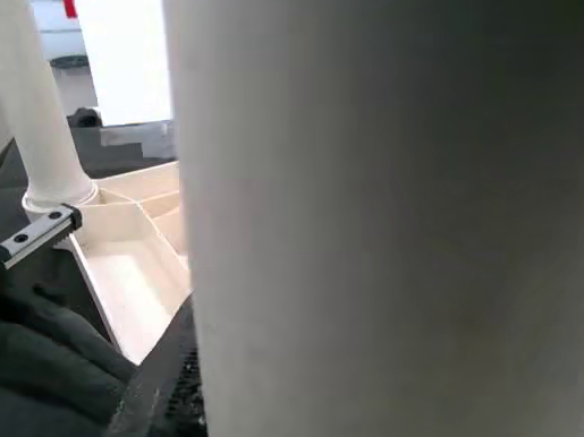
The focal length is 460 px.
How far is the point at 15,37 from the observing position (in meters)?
0.344

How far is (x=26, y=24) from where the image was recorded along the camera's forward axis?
34.8 cm

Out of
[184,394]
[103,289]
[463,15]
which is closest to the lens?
[463,15]

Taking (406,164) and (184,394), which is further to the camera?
(184,394)

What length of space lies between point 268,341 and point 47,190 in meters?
0.378

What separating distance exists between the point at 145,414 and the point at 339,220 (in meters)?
0.041

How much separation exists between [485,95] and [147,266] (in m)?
0.322

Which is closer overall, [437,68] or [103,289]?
[437,68]

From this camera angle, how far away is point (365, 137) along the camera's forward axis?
44 mm

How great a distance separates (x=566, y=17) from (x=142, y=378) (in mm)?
68

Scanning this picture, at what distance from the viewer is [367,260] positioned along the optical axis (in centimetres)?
4.9

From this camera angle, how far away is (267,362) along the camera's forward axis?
58 millimetres

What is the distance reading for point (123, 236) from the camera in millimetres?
362

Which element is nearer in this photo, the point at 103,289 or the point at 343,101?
the point at 343,101

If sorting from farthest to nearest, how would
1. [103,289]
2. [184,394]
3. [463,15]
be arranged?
[103,289], [184,394], [463,15]

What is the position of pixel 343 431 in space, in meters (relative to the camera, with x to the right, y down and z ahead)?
(0.007, 0.028, 0.060)

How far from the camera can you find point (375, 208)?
0.153 ft

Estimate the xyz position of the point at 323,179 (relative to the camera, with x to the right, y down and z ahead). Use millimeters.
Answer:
(3, -4, 47)

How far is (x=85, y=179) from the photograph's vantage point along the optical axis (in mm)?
392

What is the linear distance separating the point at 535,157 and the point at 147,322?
0.278 m

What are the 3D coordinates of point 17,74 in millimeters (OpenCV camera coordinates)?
(-211, -111, 352)

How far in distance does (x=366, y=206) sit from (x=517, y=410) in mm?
35

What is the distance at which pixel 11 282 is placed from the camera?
0.198 metres
